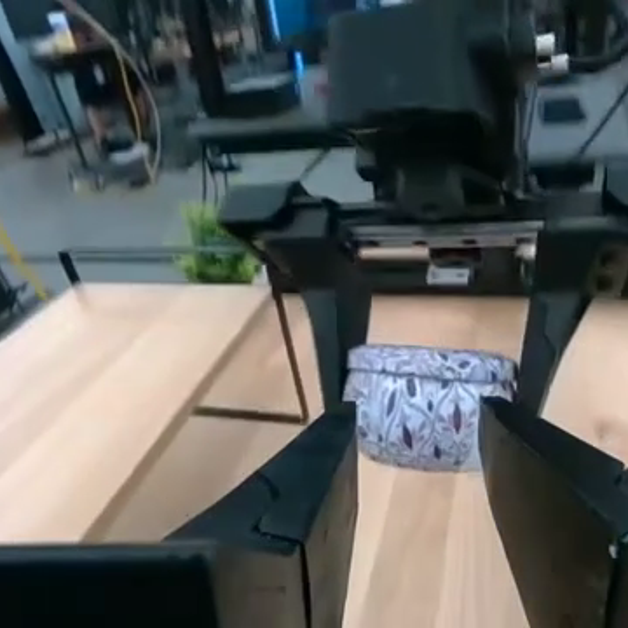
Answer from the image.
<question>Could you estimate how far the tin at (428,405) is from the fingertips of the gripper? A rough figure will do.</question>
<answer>3 in</answer>
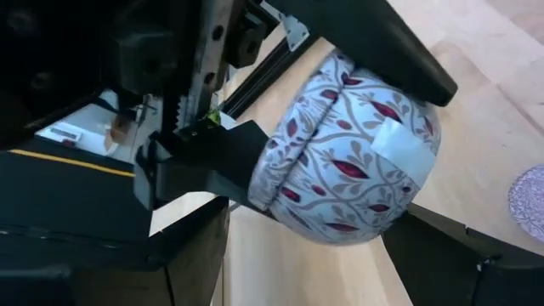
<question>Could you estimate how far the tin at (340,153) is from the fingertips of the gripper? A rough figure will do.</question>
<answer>2 in</answer>
